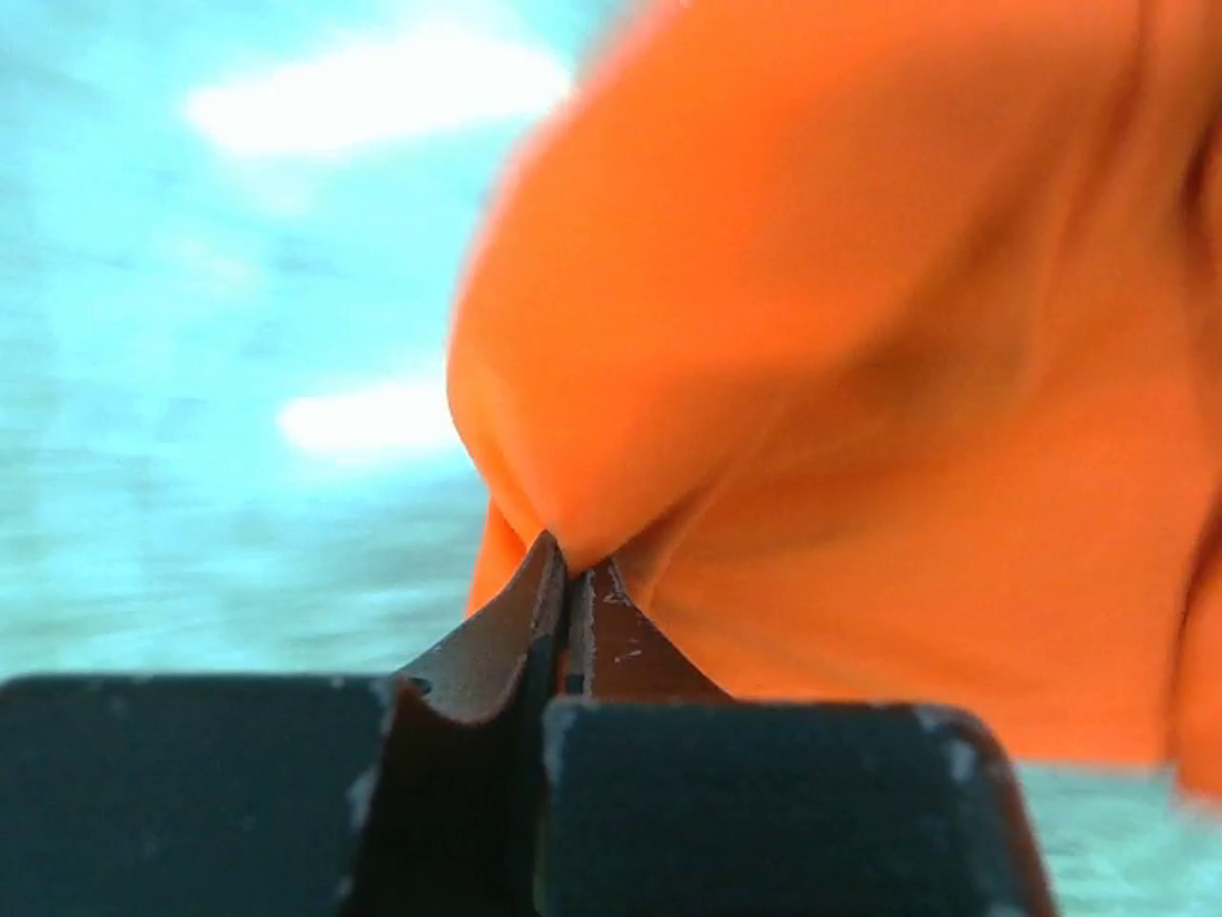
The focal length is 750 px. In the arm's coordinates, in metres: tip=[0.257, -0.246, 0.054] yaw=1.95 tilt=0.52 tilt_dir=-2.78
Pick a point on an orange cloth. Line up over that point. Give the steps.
Orange cloth: pixel (842, 300)
Spot straight below the gripper: (580, 533)
Offset right in the image ≈ 0.056 m
Offset up in the image ≈ 0.046 m
Image right, in the arm's axes = (cos(yaw), sin(yaw)) = (cos(1.95), sin(1.95)) = (-0.370, 0.929)
Image up, in the arm's axes = (-sin(yaw), cos(yaw)) = (-0.929, -0.370)
Move = offset right × image right + offset up × image up = 0.056 × (-0.370, 0.929) + 0.046 × (-0.929, -0.370) = (-0.063, 0.035) m
Target = tip + move = (0.257, -0.246) + (-0.063, 0.035) = (0.194, -0.211) m
Distance to move = √((-0.063)² + 0.035²) = 0.072 m
Lined up to begin with (within 0.02 m)? 0.072 ≥ 0.02, so no
